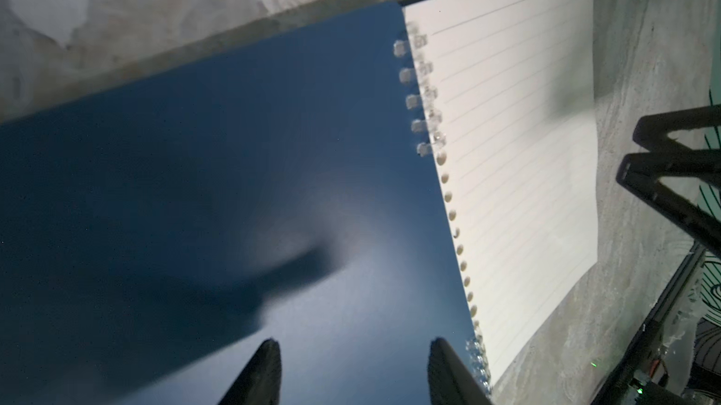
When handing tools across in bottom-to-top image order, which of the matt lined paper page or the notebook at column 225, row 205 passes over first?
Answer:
The notebook
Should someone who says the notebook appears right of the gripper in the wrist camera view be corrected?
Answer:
Yes
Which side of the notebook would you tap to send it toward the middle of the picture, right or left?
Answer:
Left
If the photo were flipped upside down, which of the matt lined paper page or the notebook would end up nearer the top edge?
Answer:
The notebook
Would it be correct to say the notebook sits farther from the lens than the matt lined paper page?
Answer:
No
